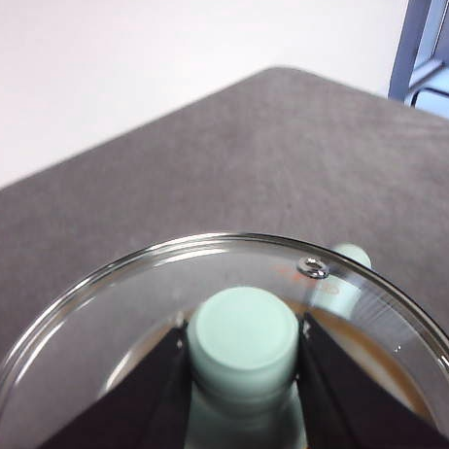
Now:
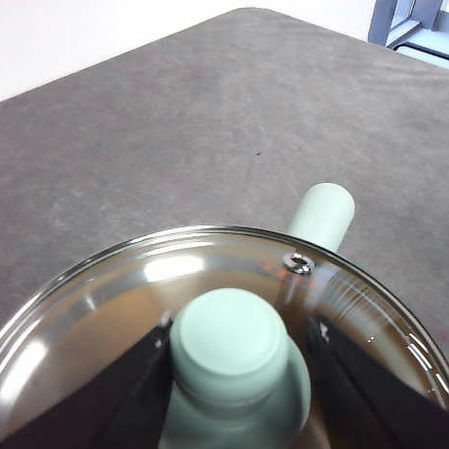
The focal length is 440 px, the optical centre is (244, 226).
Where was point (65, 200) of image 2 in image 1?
[123, 249]
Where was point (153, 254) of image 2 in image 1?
moved
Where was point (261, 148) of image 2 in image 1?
[291, 201]
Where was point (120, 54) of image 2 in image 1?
[165, 114]
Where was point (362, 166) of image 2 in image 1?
[383, 218]
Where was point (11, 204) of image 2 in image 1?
[78, 252]
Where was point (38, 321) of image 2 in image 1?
moved
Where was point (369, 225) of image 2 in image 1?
[390, 274]
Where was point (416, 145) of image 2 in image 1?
[433, 198]
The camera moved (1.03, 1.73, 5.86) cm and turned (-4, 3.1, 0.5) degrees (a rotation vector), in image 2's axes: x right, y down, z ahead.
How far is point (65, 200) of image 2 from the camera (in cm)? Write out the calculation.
Match in image 1: (123, 249)
Lens distortion: small
With the camera's turn undone = (123, 249) rotated by (4, -3.1, -0.5) degrees = (97, 220)
Disparity in x = 97 - 65 = 32 px
Pixels from centre = 97 - 244 = -147 px
Depth = (focal length * move right - pixels from centre * move ahead) / disparity = (440 * 1.03 - (-147) * 5.86) / 32 = (453.2 - (-861.42)) / 32 = 1314.62 / 32 = 41.1 cm
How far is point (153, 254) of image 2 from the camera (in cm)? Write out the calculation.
Match in image 1: it moved, so can't triangulate
Depth ~ 17.2 cm
